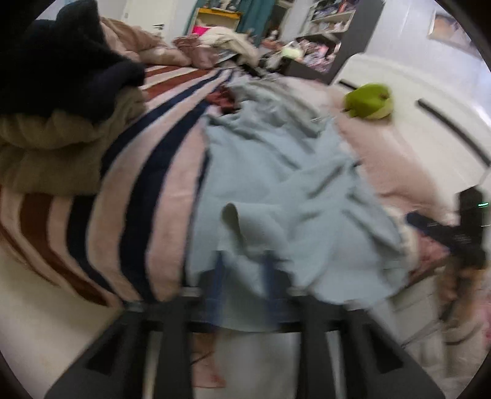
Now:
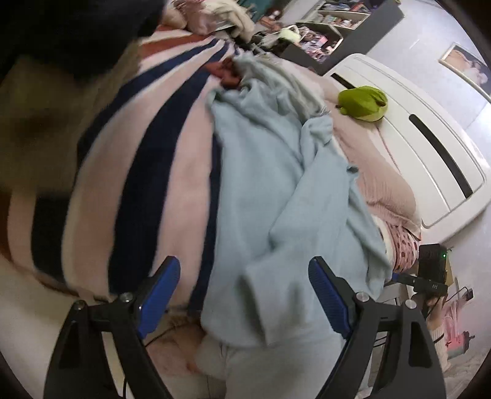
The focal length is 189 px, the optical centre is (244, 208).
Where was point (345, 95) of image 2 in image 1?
[350, 97]
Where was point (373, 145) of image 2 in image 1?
[383, 139]
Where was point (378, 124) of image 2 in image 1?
[390, 119]
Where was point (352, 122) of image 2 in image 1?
[361, 122]
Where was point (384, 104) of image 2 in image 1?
[387, 97]
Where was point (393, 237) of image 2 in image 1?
[415, 227]
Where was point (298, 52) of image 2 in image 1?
[300, 67]
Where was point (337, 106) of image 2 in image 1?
[344, 110]
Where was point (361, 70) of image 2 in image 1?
[364, 69]
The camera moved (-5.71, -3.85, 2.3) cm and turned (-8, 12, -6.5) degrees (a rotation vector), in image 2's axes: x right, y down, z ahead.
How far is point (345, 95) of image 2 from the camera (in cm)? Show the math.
Same point in image 1: (350, 97)
Lens distortion: too large to triangulate
Depth by eye ~ 67.0 cm
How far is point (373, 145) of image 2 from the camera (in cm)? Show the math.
Same point in image 1: (383, 139)
Lens distortion: too large to triangulate
Depth by eye ~ 62.4 cm
